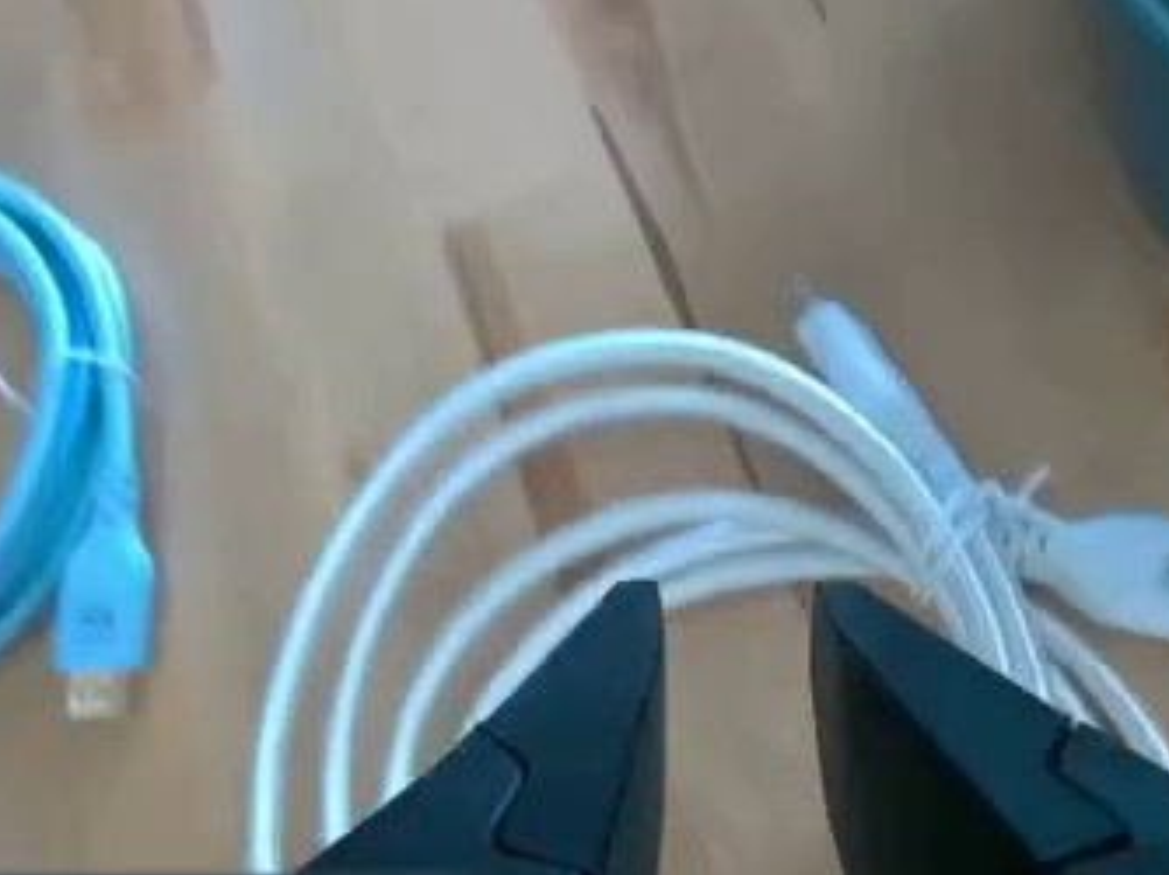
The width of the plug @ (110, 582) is 21 millimeters.
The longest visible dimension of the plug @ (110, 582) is 48 millimeters.
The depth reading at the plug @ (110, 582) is 251 millimeters.
